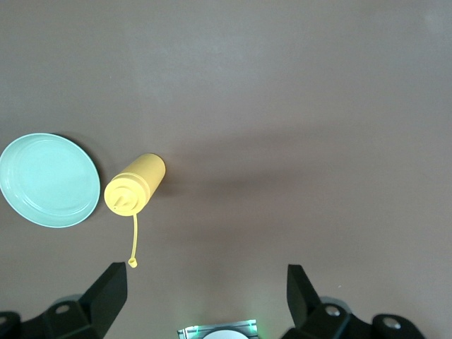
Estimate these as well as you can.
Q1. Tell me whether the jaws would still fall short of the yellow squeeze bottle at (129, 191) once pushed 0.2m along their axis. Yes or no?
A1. yes

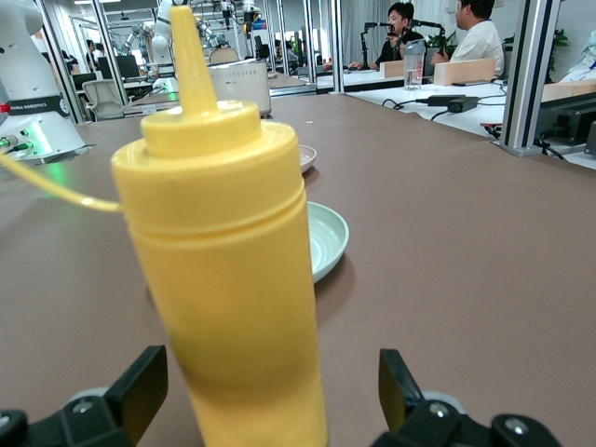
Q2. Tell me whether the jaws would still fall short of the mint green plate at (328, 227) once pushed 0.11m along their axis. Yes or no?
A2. yes

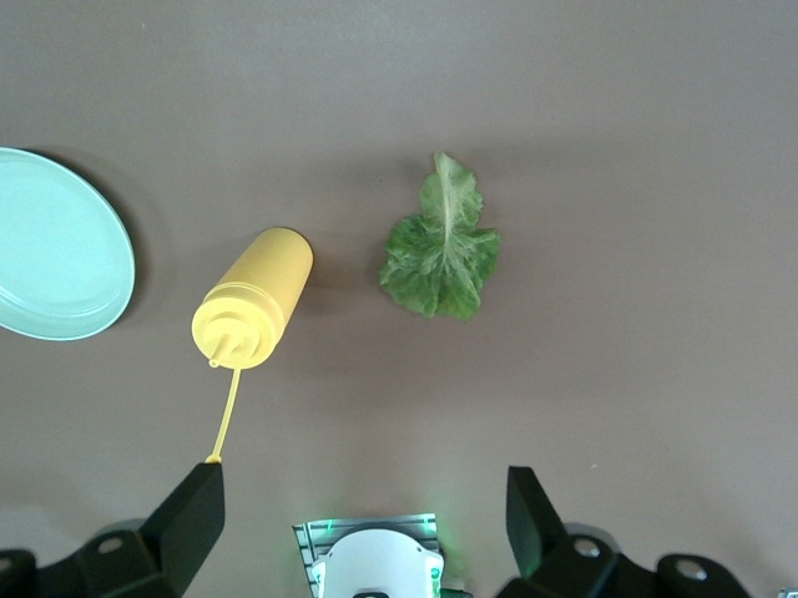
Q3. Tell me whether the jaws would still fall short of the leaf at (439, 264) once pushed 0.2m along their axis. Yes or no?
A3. yes

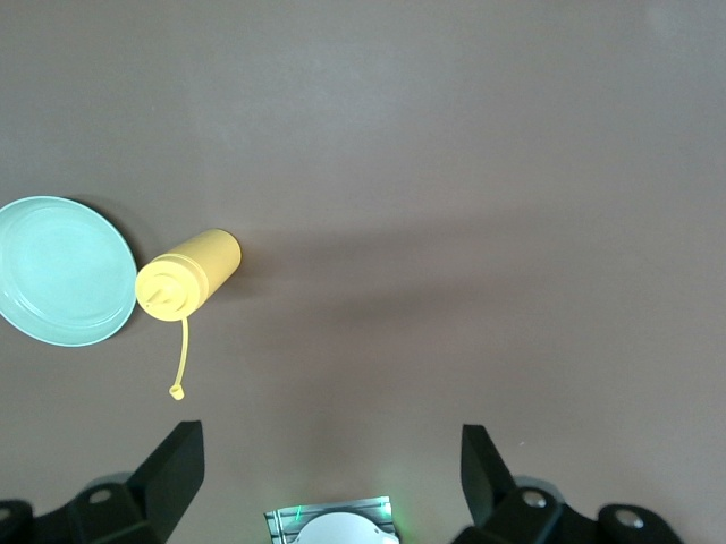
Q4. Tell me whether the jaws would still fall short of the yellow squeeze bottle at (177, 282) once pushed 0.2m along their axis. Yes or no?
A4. yes

